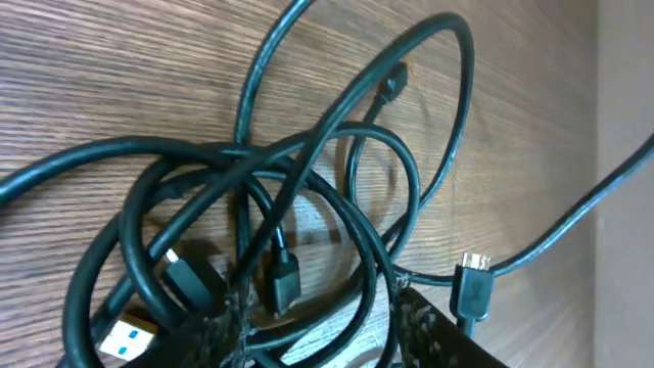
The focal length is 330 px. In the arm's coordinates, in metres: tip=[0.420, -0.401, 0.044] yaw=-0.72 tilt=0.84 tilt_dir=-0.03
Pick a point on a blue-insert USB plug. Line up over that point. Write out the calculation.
Blue-insert USB plug: pixel (124, 340)
Spot straight below the gripper: (239, 270)
Offset right in the image: about -0.042 m
Offset up in the image: about -0.014 m
Image right, in the arm's axes = (cos(yaw), sin(yaw)) = (cos(-0.72), sin(-0.72)) = (0.752, -0.659)
Image up, in the arm's axes = (-sin(yaw), cos(yaw)) = (0.659, 0.752)
Move = offset right * image right + offset up * image up = -0.042 * (0.752, -0.659) + (-0.014) * (0.659, 0.752) = (-0.041, 0.017) m
New position = tip + move = (0.420, -0.401) + (-0.041, 0.017) = (0.379, -0.384) m
Length of the move = sqrt((-0.041)^2 + 0.017^2) = 0.044 m
Lined up to begin with (within 0.02 m)? 0.044 >= 0.02, so no
